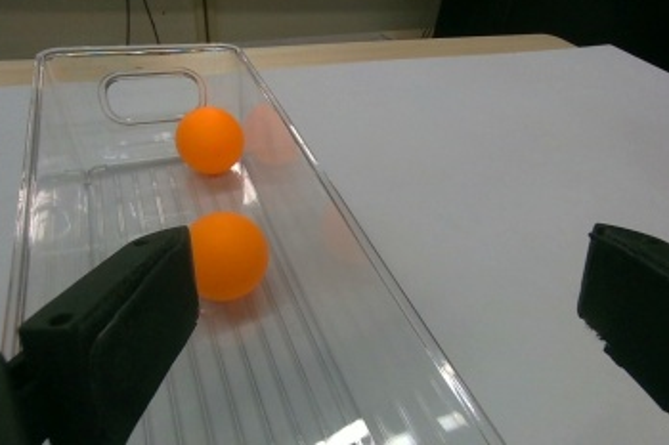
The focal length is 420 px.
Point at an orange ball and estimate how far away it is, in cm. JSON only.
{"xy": [209, 138], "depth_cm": 23.8}
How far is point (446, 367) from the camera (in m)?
0.19
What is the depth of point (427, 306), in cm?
21.5
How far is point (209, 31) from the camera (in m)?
1.40
